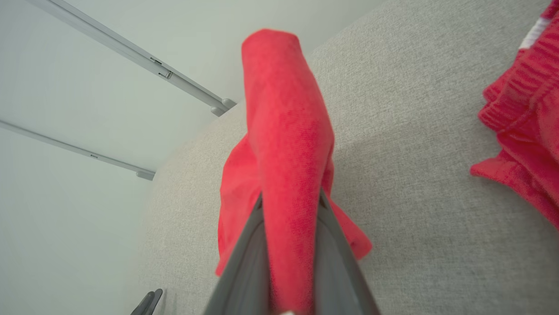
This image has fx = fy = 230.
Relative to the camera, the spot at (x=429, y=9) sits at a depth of 17 centimeters.
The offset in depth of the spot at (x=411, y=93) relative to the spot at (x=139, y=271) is -23 centimeters.
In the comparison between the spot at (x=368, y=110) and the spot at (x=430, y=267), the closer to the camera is the spot at (x=430, y=267).
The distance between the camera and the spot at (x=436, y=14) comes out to 16 centimeters.
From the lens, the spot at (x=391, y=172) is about 14 centimeters away.
